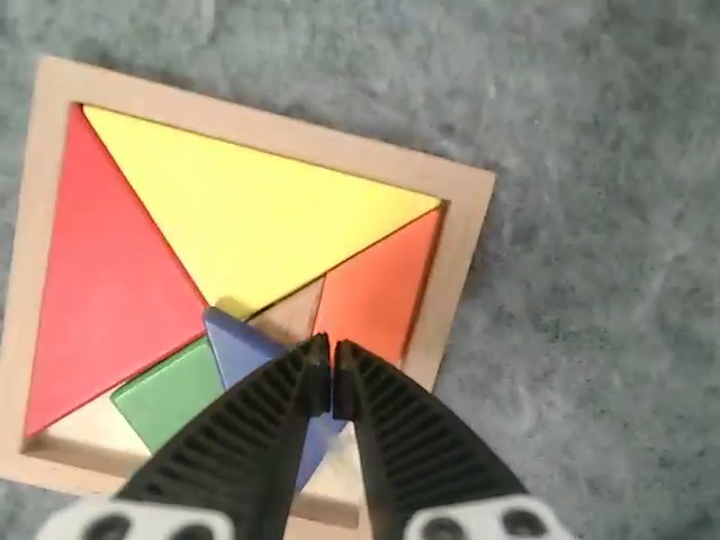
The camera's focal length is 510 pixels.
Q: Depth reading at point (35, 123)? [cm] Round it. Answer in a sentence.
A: In camera coordinates, point (35, 123) has a depth of 13 centimetres.
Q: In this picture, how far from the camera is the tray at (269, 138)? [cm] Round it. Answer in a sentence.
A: The tray at (269, 138) has a depth from the camera of 13 centimetres.
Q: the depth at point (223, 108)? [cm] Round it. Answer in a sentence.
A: Point (223, 108) sits 13 centimetres from the camera.
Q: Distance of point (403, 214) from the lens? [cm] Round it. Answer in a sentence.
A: The image puts point (403, 214) at a depth of 14 centimetres.
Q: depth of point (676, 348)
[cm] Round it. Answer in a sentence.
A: In camera coordinates, point (676, 348) has a depth of 15 centimetres.
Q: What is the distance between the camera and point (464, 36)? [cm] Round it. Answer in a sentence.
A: The z-distance from the camera to point (464, 36) is 14 centimetres.
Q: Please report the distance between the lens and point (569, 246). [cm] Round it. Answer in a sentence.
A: The camera sees point (569, 246) at a depth of 15 centimetres.
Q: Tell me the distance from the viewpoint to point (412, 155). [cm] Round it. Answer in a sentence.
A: Point (412, 155) is at a depth of 14 centimetres.
